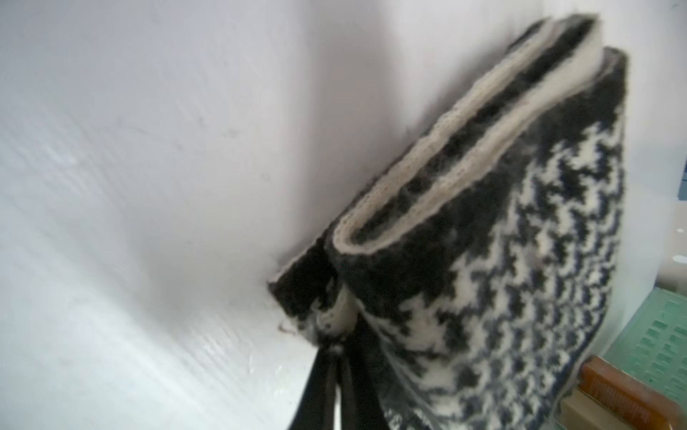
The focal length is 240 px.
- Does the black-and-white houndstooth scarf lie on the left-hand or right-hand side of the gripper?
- Right
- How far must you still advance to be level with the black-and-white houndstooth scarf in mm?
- 17 millimeters
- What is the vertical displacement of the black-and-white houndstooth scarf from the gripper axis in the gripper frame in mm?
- Up 57 millimeters
